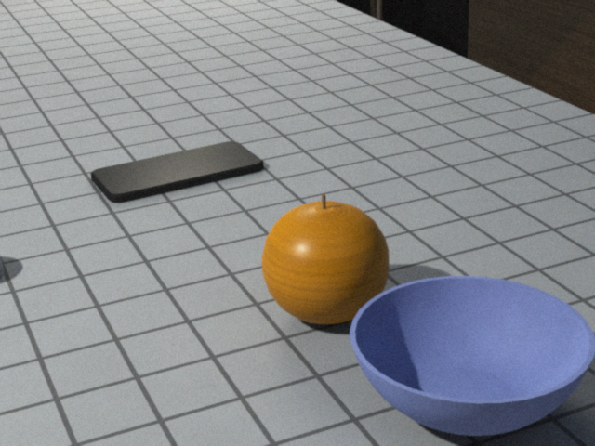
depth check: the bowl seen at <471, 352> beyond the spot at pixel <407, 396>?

Yes

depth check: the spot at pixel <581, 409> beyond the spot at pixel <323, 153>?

No

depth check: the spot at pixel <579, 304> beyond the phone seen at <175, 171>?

No

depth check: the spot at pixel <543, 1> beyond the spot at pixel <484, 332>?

Yes

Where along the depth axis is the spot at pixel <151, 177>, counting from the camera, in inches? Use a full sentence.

The distance between the lens and the spot at pixel <151, 177> is 35.0in.

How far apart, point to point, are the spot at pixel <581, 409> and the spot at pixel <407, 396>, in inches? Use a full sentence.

The straight-line distance between the spot at pixel <581, 409> and the spot at pixel <407, 396> is 4.6in.

